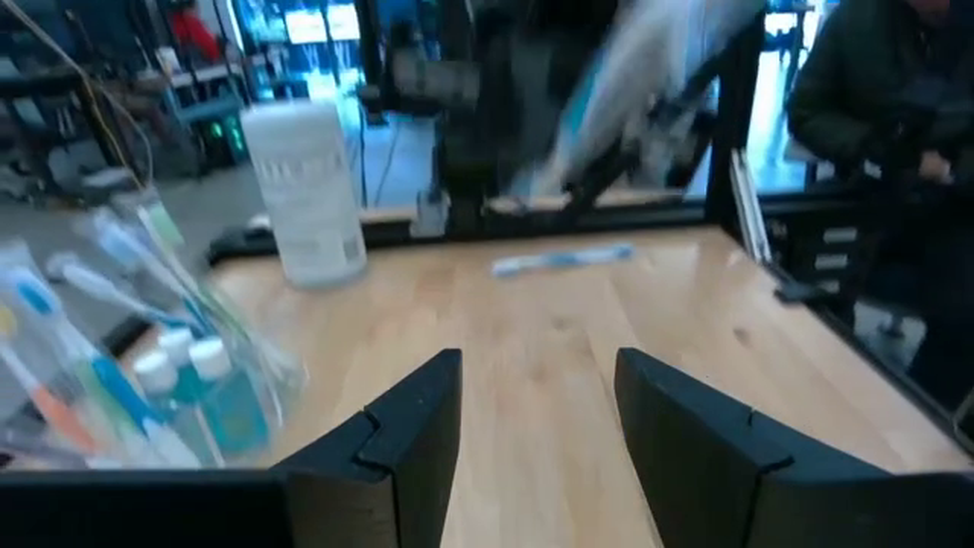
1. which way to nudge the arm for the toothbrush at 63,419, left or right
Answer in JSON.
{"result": "left"}
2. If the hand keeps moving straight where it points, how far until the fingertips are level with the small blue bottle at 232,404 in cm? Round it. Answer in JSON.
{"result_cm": 20}
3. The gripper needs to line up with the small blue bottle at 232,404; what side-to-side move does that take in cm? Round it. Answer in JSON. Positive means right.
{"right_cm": -20}
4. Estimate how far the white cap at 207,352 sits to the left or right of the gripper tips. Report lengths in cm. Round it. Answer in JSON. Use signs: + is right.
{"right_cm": -21}
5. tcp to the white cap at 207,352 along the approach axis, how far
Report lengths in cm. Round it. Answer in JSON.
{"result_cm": 21}
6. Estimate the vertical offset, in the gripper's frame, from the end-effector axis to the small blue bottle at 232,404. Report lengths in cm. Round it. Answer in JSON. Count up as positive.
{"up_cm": -15}
